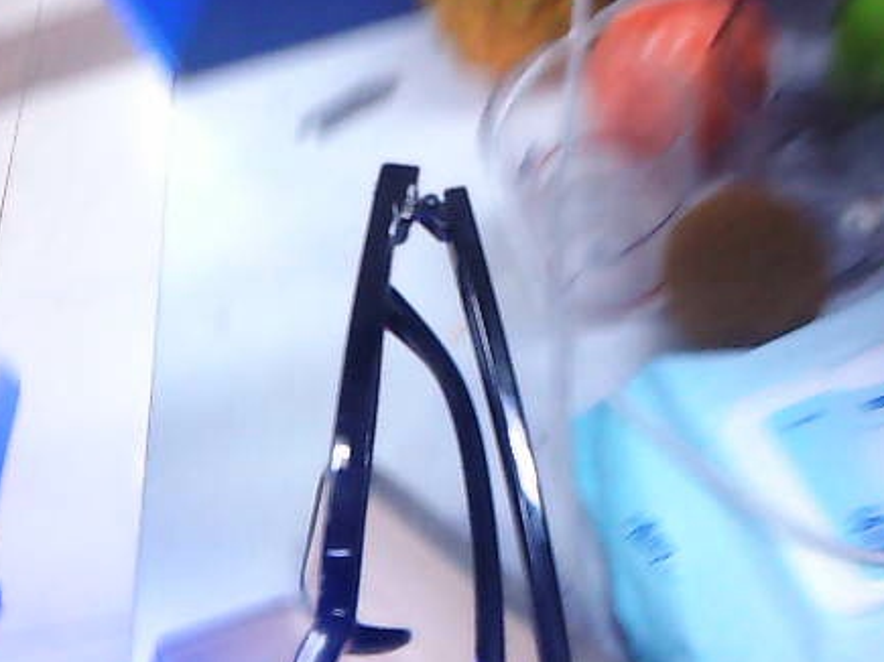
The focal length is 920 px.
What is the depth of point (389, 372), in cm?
40.6
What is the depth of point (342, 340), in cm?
42.3
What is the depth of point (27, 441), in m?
1.46
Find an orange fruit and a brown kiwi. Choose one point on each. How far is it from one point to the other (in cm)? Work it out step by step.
Orange fruit: at (669, 59), depth ≈ 35.8 cm
Brown kiwi: at (742, 258), depth ≈ 31.6 cm
Gap in the image plane ≈ 8.1 cm
Depth gap = 35.8 - 31.6 = 4.2 cm
Distance = sqrt(gap in the image plane^2 + depth gap^2) = sqrt(8.1^2 + 4.2^2) = 9.1 cm
